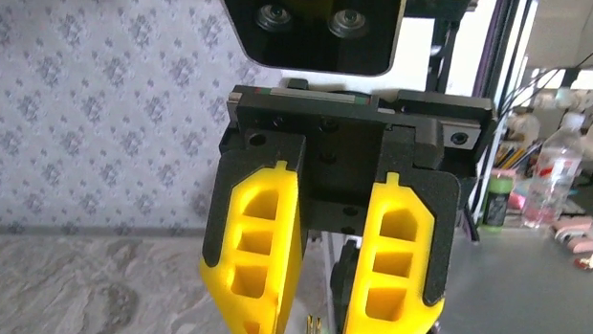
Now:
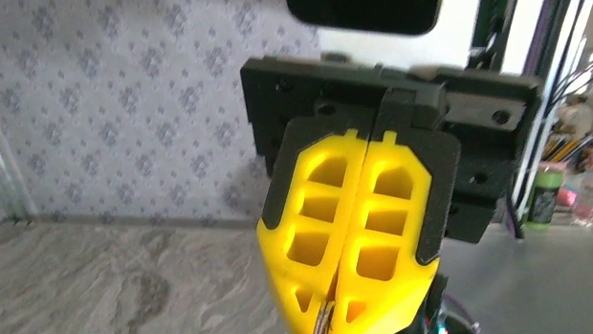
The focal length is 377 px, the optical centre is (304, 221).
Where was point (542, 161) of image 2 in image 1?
[494, 168]
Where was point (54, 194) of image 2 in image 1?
[13, 205]
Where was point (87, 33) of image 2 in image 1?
[47, 40]
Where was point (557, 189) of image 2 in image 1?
[508, 193]
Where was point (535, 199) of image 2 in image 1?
[488, 203]
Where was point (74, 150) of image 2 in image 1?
[34, 160]
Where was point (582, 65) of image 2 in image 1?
[525, 81]
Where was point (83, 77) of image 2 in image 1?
[43, 86]
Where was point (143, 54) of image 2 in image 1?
[107, 63]
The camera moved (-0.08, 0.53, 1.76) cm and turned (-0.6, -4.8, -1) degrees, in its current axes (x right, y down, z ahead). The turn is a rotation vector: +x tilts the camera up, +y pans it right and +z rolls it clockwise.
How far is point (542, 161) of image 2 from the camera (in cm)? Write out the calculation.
Match in image 1: (494, 168)
Lens distortion: small
Corrected for the turn = (494, 168) rotated by (0.6, 4.8, 1) degrees = (537, 165)
Disparity in x = 537 - 542 = -5 px, too small to triangulate
Estimated depth ≈ 68.4 cm
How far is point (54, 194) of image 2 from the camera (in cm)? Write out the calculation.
Match in image 1: (13, 205)
Lens distortion: small
Corrected for the turn = (13, 205) rotated by (0.6, 4.8, 1) degrees = (61, 198)
Disparity in x = 61 - 54 = 7 px, too small to triangulate
Estimated depth ≈ 80.9 cm
